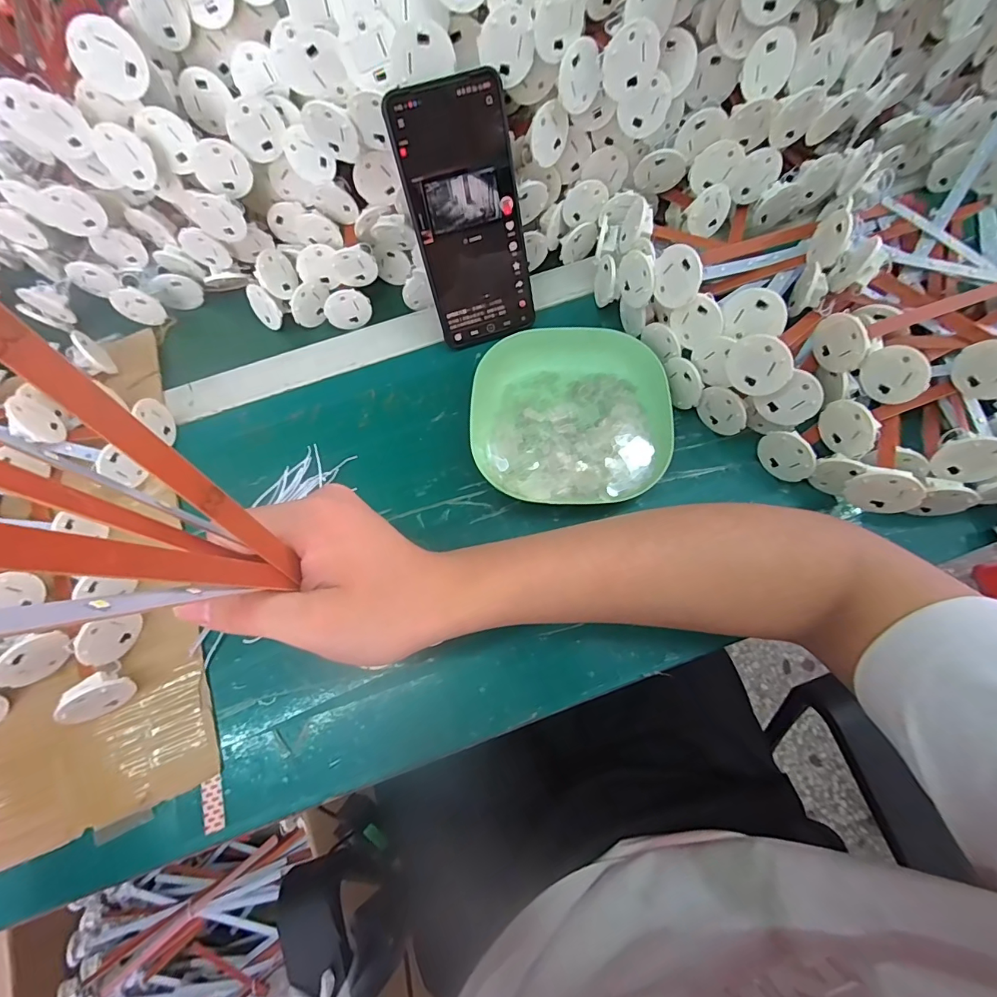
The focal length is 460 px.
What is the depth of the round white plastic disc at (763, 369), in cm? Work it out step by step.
Edges: (724, 365), (794, 365)
Real size across the line of sight ≈ 4.4 cm
Apparent size = 794 - 724 = 70 px
Distance = focal length × real size / apparent size = 460 × 4.4 / 70 = 28.9 cm
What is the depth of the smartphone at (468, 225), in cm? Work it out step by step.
Edges: (439, 78), (504, 338)
Real size across the line of sight ≈ 19.4 cm
Apparent size = √((504 - 439)² + (338 - 78)²) = 268 px
Distance = focal length × real size / apparent size = 460 × 19.4 / 268 = 33.3 cm
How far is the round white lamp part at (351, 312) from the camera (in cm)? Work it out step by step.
Edges: (323, 310), (372, 310)
Real size across the line of sight ≈ 4.4 cm
Apparent size = 372 - 323 = 49 px
Distance = focal length × real size / apparent size = 460 × 4.4 / 49 = 41.3 cm
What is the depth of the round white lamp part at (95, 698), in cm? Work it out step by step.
Edges: (53, 719), (131, 680)
Real size across the line of sight ≈ 5.6 cm
Apparent size = √((131 - 53)² + (719 - 680)²) = 87 px
Distance = focal length × real size / apparent size = 460 × 5.6 / 87 = 29.6 cm
